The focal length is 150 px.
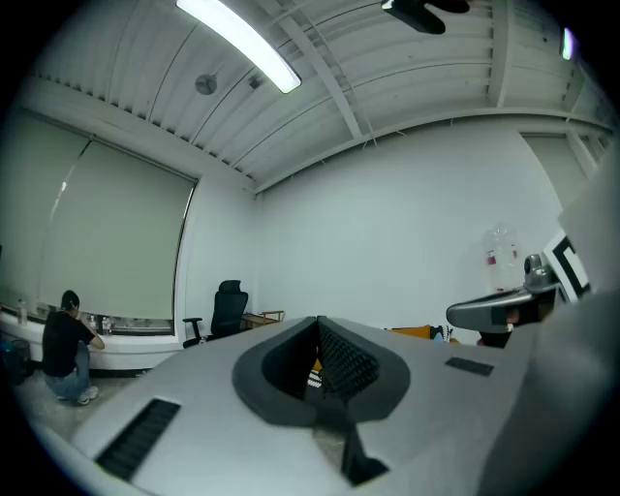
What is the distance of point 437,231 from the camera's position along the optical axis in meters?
1.029

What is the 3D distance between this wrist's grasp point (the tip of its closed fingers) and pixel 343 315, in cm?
138.8

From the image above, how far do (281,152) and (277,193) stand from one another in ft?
2.053

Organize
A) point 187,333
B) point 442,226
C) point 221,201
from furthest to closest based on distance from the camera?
point 221,201, point 187,333, point 442,226

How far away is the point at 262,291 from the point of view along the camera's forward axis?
6.380 feet

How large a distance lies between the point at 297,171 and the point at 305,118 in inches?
32.23

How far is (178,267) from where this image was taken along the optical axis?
4.361 feet

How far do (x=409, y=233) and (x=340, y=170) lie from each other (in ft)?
3.659

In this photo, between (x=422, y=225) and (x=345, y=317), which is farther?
(x=345, y=317)

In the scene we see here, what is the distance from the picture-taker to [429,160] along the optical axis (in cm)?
112.0

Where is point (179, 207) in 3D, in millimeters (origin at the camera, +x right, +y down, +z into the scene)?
(-1716, -507, 1481)

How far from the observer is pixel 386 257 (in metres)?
1.236

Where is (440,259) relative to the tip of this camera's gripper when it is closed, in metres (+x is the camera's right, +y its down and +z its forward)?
(1.057, 0.050, 0.874)

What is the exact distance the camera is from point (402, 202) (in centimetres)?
123.2

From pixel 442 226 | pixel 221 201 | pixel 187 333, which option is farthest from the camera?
pixel 221 201

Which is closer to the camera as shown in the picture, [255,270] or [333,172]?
[333,172]

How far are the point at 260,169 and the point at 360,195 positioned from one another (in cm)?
162.4

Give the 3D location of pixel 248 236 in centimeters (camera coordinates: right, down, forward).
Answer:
(-99.0, -15.5, 216.9)

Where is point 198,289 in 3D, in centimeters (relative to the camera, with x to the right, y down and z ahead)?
(-135.7, 50.7, 144.9)

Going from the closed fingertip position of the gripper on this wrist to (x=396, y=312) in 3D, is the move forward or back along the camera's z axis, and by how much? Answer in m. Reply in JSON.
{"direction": "forward", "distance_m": 0.977}

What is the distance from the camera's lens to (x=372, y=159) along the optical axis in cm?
147.7

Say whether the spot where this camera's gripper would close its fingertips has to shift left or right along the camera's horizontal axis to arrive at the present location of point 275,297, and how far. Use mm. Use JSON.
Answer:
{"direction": "left", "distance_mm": 477}

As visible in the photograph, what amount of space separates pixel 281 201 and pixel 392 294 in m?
1.883

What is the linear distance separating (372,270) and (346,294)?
1.119 ft

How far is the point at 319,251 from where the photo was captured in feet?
5.277

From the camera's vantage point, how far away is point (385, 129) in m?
1.232

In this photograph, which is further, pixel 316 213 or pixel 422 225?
pixel 316 213
